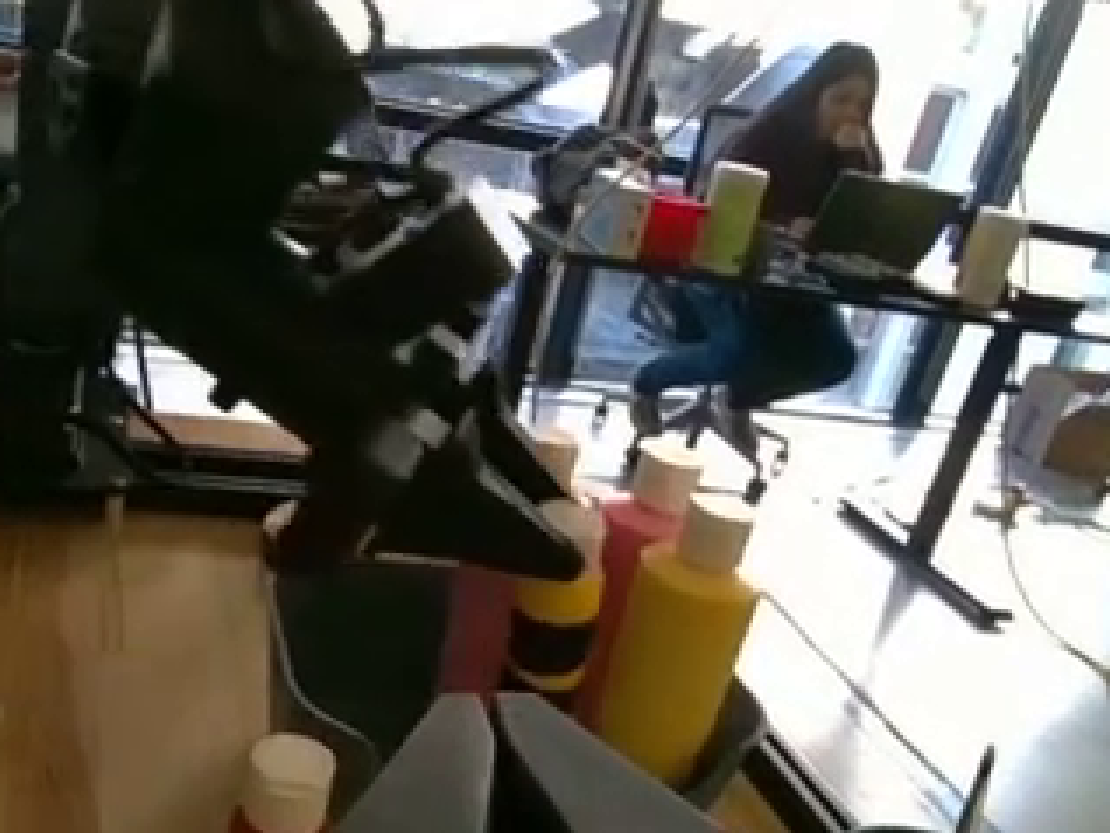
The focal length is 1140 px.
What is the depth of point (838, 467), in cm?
383.4
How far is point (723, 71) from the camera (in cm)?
348.5
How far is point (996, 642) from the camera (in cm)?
287.8
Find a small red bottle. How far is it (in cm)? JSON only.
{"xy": [278, 831], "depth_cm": 35.3}
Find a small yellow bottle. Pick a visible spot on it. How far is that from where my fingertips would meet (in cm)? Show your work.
Where the fingertips would meet: at (507, 731), depth ≈ 10.9 cm
Small yellow bottle: at (691, 610), depth ≈ 44.0 cm
Ahead = object depth - fingertip depth = 44.0 - 10.9 = 33.1 cm
Right of the fingertips ≈ 10.3 cm
Down from the fingertips ≈ 1.0 cm
Distance = √(ahead² + right² + down²) = √(33.1² + 10.3² + 1.0²) = 34.7 cm
